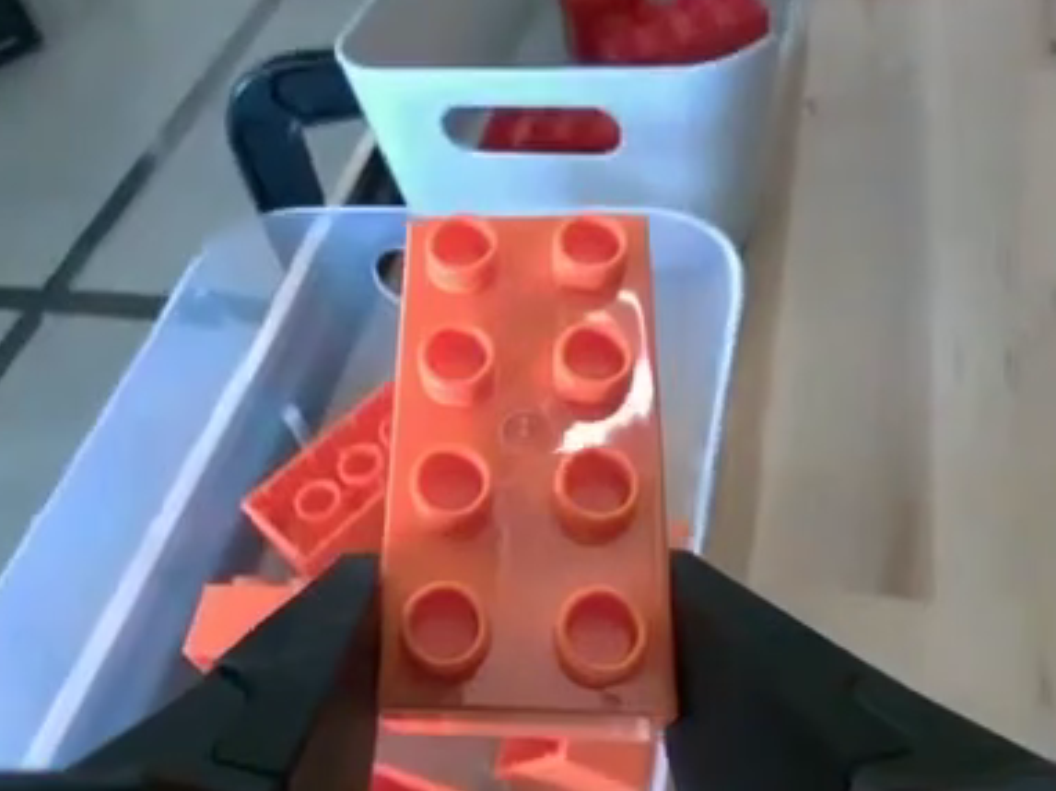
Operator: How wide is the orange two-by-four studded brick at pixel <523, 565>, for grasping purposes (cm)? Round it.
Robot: 3 centimeters
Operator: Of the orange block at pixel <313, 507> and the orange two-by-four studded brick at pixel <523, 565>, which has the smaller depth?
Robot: The orange two-by-four studded brick
